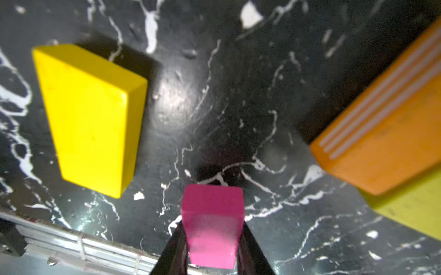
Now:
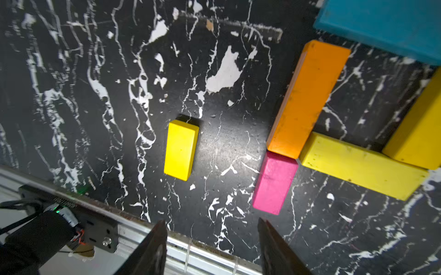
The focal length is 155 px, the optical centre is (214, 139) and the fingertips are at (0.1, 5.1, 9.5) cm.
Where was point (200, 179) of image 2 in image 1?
[154, 188]
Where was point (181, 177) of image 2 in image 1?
[109, 193]
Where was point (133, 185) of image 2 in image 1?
[18, 179]
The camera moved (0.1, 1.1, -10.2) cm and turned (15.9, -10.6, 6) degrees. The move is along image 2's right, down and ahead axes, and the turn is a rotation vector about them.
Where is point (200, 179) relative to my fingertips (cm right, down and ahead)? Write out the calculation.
Match in image 1: (154, 188)
Lens distortion: small
Corrected for the turn = (154, 188) rotated by (-15.9, 10.6, -6) degrees = (187, 242)
Parallax in y = 242 - 179 = 63 px
Pixels from centre = 242 - 139 = 103 px
Depth = (focal length * move down - pixels from centre * move ahead) / parallax = (155 * 1.1 - 103 * (-10.2)) / 63 = (170.5 - (-1050.6)) / 63 = 1221.1 / 63 = 19.4 cm
Right of the camera ≈ -1.7 cm
Down from the camera ≈ 4.7 cm
Offset = (right, down, depth) - fingertips = (-1.7, 4.7, 19.4) - (0.1, 5.1, 9.5) = (-1.8, -0.4, 9.9) cm
Would the fingertips close on that exact spot? no
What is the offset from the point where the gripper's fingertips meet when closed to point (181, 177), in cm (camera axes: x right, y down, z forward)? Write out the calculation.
Match in image 1: (109, 193)
Lens distortion: small
Corrected for the turn = (109, 193) rotated by (-15.9, 10.6, -6) degrees = (143, 249)
Parallax in y = 249 - 177 = 72 px
Pixels from centre = 249 - 139 = 110 px
Depth = (focal length * move down - pixels from centre * move ahead) / parallax = (155 * 1.1 - 110 * (-10.2)) / 72 = (170.5 - (-1122)) / 72 = 1292.5 / 72 = 18.0 cm
Right of the camera ≈ -3.8 cm
Down from the camera ≈ 4.1 cm
Offset = (right, down, depth) - fingertips = (-3.8, 4.1, 18.0) - (0.1, 5.1, 9.5) = (-3.9, -1.0, 8.5) cm
Would the fingertips close on that exact spot? no
